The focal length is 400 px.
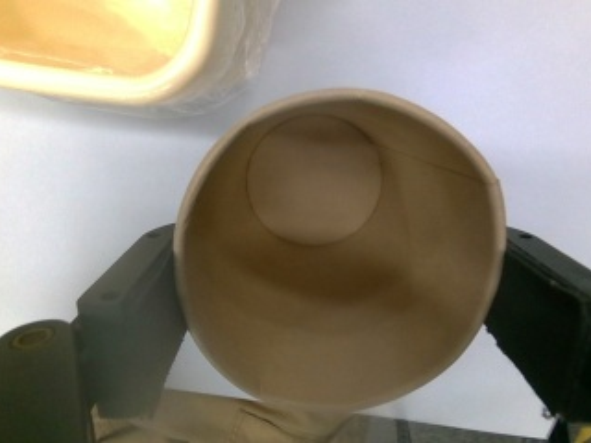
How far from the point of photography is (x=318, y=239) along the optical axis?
0.169 metres

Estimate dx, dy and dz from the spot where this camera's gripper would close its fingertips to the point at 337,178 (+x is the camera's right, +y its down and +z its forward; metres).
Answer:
(0.007, -0.024, 0.048)

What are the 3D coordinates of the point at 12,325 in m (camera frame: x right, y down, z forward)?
(-0.226, 0.083, 0.318)

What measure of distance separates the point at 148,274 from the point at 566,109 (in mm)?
296

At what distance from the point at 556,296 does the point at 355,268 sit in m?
0.082

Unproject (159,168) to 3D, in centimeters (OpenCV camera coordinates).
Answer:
(-9.4, -3.6, 27.8)

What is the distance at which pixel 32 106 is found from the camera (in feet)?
0.867

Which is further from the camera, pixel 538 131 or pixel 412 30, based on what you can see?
pixel 538 131

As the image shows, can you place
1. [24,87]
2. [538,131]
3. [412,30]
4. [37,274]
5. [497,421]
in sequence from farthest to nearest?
[497,421], [37,274], [538,131], [412,30], [24,87]

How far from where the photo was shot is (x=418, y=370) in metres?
0.091

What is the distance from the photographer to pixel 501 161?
278 millimetres

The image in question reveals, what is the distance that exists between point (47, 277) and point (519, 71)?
36.6 centimetres

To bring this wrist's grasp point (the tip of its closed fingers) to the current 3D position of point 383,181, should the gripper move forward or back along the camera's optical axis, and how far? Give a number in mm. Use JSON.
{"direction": "forward", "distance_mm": 45}

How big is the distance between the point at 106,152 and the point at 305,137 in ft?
0.599

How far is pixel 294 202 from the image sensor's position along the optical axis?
0.164 metres

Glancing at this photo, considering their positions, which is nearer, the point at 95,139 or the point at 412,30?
the point at 412,30

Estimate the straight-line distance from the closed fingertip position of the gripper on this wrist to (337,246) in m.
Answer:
0.054

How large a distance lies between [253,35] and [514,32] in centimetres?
16.8

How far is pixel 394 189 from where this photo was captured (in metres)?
0.144

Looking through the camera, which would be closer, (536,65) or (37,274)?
(536,65)

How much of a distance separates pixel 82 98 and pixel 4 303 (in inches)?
10.24

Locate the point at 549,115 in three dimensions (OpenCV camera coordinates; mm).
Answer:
(171, -71, 268)

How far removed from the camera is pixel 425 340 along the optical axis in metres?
0.095

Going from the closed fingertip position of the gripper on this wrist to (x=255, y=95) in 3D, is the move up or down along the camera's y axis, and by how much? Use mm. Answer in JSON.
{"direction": "up", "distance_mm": 89}

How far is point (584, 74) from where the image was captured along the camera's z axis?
259 millimetres

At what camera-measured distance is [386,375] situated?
94mm

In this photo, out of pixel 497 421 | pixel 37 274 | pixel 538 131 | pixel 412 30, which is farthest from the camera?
pixel 497 421
